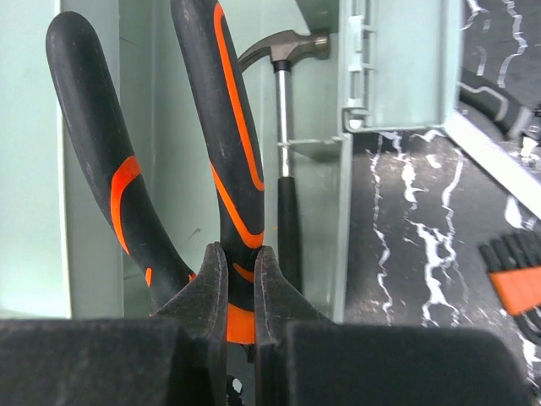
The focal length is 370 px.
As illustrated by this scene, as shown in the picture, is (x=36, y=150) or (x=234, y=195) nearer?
(x=234, y=195)

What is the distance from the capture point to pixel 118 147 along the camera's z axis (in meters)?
0.123

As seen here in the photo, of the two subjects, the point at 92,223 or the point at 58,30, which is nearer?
the point at 58,30

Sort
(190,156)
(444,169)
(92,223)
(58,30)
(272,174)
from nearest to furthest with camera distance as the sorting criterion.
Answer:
1. (58,30)
2. (92,223)
3. (444,169)
4. (272,174)
5. (190,156)

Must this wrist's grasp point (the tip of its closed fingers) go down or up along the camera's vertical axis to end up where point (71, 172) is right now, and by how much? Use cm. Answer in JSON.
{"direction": "up", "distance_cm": 3.6}

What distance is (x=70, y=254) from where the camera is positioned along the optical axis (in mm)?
186

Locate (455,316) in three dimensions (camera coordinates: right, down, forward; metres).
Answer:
(0.140, 0.087, 0.285)

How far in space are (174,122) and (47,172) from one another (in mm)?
140

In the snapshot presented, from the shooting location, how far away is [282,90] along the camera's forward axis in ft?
0.996

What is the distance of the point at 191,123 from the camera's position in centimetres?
34.6

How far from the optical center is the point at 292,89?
1.011 feet

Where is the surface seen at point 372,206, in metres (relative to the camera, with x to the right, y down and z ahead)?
(0.081, 0.003, 0.300)

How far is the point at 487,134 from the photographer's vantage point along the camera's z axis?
271 mm

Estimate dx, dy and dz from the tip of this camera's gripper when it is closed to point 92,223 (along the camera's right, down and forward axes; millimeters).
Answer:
(-89, -9, 51)

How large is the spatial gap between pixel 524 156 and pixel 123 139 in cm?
26.8

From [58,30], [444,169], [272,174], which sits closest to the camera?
[58,30]

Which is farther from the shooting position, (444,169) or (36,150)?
(444,169)

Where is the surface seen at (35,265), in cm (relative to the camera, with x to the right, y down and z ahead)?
(-16.4, 4.3, 24.3)

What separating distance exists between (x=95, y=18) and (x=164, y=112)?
0.145 meters

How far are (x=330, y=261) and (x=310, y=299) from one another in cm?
3.7

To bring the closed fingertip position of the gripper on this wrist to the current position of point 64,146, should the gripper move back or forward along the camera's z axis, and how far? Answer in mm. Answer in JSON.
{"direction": "forward", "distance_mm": 30}

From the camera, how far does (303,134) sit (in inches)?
12.14

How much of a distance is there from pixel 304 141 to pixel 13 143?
217 mm

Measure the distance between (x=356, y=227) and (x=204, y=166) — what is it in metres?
0.149

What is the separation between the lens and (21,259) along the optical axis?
24.8 centimetres

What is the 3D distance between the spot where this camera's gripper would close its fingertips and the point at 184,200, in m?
0.214

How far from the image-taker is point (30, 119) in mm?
239
